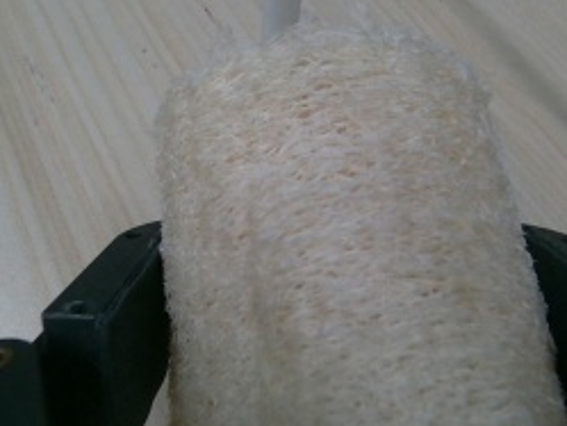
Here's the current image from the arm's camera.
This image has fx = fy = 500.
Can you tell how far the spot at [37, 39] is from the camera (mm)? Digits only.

161

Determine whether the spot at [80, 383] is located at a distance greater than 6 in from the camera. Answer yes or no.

No

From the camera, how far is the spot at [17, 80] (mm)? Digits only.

153

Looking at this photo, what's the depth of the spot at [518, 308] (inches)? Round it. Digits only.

3

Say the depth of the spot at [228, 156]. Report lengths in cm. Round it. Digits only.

8

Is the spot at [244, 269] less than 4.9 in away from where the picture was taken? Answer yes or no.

Yes

